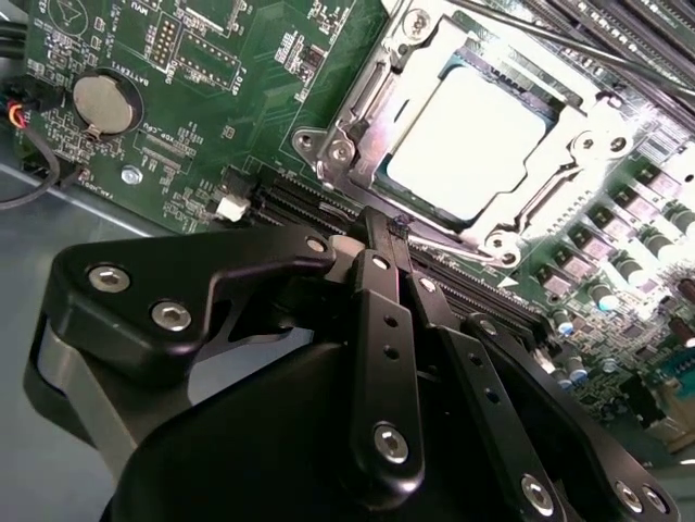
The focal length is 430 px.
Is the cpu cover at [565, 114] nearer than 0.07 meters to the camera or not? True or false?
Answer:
false
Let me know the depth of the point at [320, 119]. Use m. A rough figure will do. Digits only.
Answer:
0.15
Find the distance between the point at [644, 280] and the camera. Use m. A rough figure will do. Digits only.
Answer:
0.17
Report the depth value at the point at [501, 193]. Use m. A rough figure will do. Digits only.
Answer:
0.15
